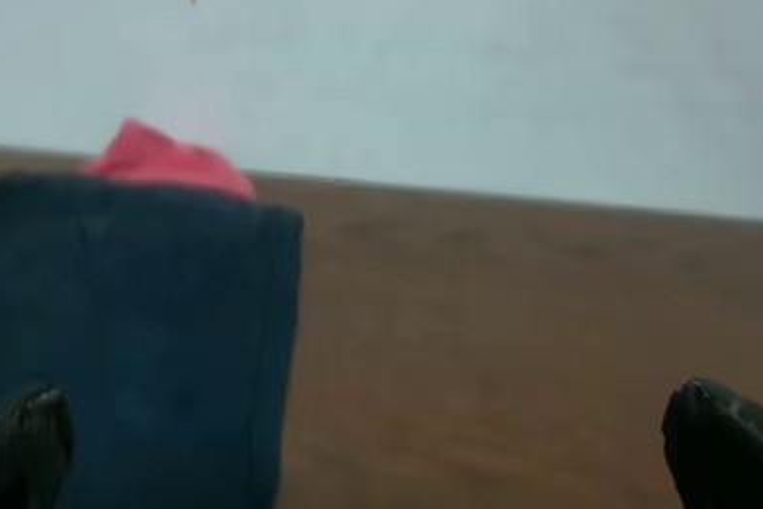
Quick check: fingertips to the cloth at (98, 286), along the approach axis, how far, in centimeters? 21.3 centimeters from the fingertips.
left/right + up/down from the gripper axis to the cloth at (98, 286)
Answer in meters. It's 0.148 meters left and 0.126 meters down in the gripper's frame.
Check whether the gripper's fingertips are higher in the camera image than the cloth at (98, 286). No.
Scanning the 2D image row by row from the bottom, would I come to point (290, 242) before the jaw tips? No.
